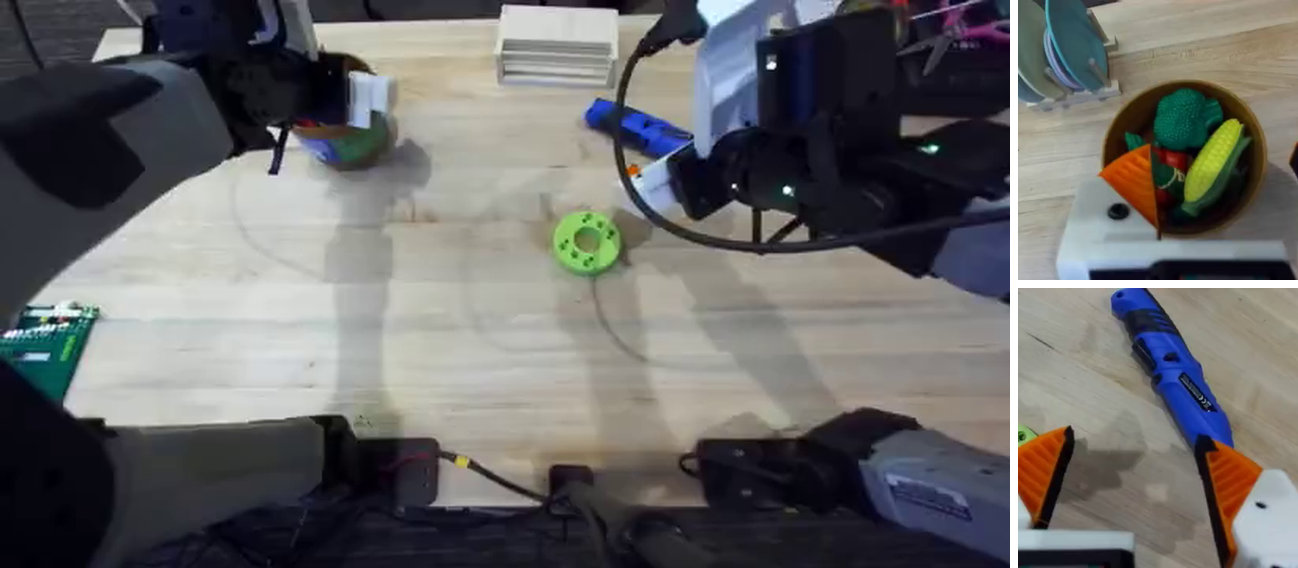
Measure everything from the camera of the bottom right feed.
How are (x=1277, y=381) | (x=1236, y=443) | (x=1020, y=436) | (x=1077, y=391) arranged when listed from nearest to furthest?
(x=1020, y=436) < (x=1077, y=391) < (x=1236, y=443) < (x=1277, y=381)

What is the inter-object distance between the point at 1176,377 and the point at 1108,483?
12.8 cm

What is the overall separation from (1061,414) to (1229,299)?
9.84 inches

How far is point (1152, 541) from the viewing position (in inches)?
11.72

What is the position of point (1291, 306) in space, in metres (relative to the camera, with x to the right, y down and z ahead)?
(0.173, -0.159, 0.390)

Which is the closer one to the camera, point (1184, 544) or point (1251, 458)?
point (1184, 544)

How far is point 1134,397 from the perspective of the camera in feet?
1.018

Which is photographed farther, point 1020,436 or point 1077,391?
point 1077,391

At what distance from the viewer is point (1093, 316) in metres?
0.307

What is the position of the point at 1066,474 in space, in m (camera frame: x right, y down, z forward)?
(-0.092, 0.047, 0.279)

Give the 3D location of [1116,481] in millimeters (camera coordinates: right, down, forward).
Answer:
(-43, 56, 294)

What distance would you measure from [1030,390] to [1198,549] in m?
0.241

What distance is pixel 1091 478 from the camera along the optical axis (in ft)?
0.938

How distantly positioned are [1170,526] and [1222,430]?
114 mm

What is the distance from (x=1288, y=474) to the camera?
14.01 inches

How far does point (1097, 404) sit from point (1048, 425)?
0.054 meters

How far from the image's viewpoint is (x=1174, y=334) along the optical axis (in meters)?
0.293

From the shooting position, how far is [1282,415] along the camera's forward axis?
0.364 metres

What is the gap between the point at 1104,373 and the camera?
0.303 meters

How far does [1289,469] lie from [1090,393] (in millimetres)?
250

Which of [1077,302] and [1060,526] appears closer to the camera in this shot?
[1060,526]

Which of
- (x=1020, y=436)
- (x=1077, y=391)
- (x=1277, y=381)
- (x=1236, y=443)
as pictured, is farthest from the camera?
(x=1277, y=381)

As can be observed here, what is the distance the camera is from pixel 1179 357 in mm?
287
